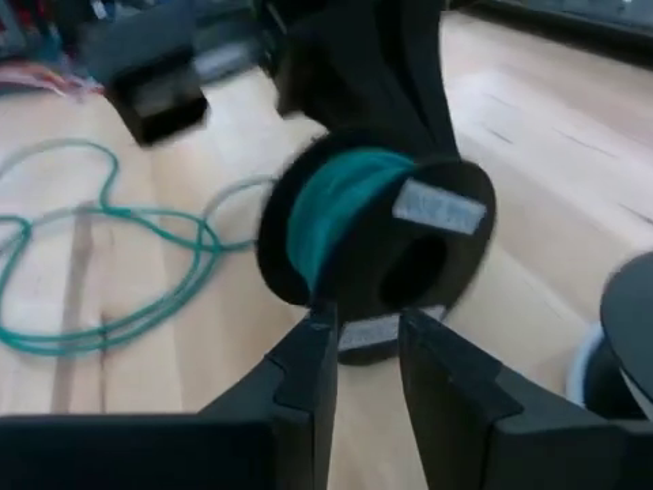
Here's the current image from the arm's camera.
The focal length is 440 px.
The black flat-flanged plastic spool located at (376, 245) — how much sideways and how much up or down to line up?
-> 2 mm to the right / 15 mm up
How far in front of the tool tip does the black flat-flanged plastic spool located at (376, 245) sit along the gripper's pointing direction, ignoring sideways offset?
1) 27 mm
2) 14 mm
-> 2
